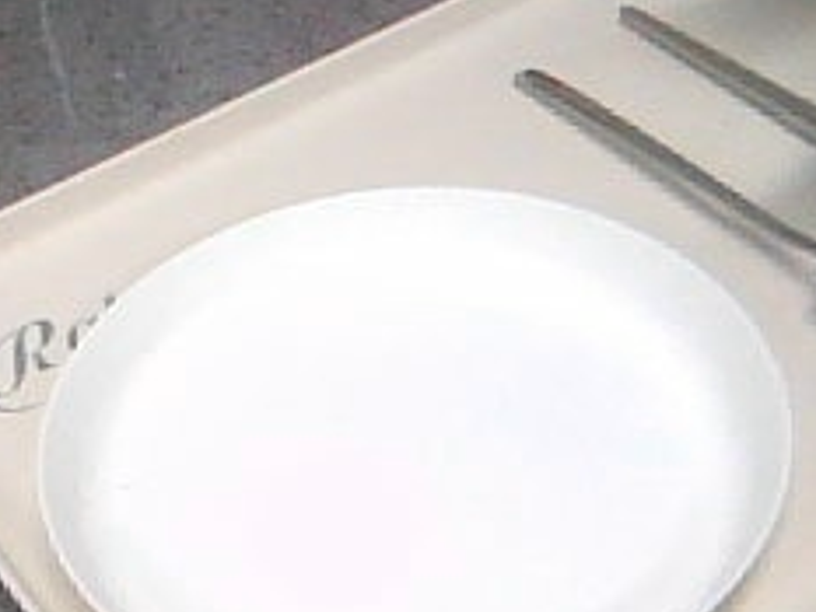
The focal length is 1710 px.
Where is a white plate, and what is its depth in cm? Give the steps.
Pixel: (411, 463)
Endpoints: (40, 463), (789, 463)
Apparent span = 789 - 40 = 749 px
Actual span ≈ 18.1 cm
Distance = focal length × actual span / apparent span = 1710 × 18.1 / 749 = 41.3 cm
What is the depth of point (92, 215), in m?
0.520
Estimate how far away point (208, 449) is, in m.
0.442
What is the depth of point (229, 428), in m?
0.446
